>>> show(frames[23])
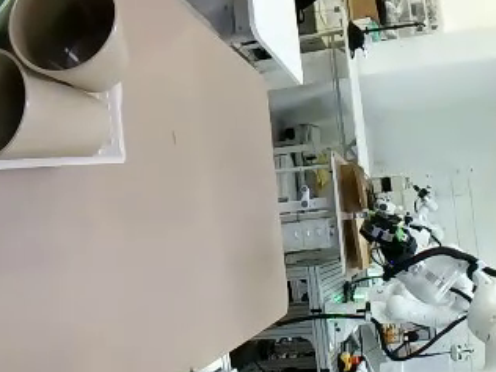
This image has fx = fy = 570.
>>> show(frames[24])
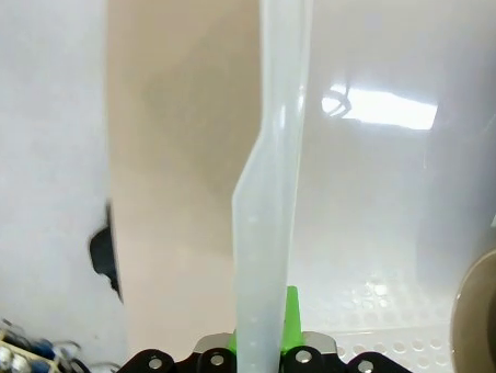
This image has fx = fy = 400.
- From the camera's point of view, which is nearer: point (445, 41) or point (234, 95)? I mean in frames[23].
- Point (234, 95)
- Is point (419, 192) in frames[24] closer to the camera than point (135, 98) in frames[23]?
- Yes
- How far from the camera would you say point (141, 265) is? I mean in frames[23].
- ~724 mm
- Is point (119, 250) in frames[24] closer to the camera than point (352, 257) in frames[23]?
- Yes
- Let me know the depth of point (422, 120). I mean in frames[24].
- ~165 mm
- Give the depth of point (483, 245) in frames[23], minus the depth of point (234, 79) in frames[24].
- 4096 mm
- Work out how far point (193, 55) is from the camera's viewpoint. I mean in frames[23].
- ~973 mm
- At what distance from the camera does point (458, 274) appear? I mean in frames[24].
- ~204 mm
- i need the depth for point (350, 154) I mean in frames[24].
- ~176 mm
